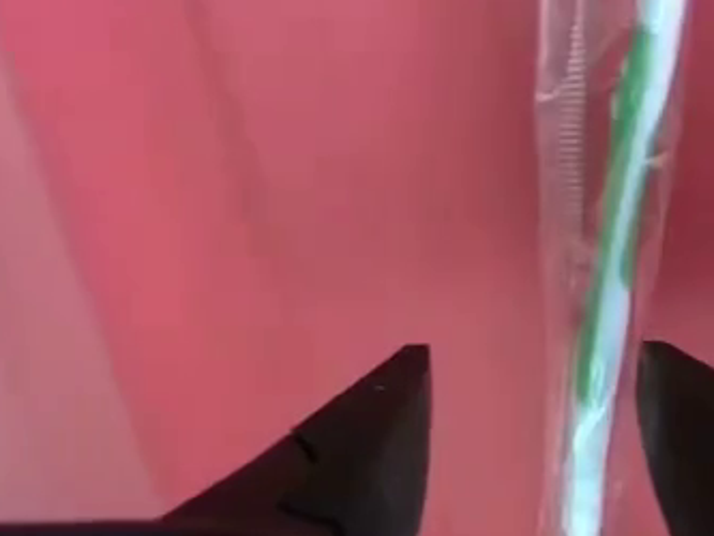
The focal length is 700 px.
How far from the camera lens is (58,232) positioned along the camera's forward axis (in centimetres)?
15.1

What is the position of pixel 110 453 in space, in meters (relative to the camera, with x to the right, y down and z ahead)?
(-0.052, 0.040, 0.163)

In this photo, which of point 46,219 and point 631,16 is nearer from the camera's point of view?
point 631,16

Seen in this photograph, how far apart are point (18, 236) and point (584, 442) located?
11.9cm

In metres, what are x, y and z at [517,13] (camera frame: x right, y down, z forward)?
(0.026, -0.040, 0.108)

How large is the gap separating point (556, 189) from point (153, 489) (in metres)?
0.110

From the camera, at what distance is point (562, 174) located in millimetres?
113

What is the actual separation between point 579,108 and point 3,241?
119mm

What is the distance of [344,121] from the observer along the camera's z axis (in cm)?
12.3

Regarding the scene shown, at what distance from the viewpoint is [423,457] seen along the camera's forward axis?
3.73 inches

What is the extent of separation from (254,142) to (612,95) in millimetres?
63

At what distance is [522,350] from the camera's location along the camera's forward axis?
12.5 cm

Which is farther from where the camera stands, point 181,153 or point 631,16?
point 181,153

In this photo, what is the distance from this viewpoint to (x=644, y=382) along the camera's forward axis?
0.319 ft

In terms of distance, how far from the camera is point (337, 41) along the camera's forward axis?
0.391 ft

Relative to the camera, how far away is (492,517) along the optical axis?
137mm

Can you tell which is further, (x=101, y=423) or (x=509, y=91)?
(x=101, y=423)
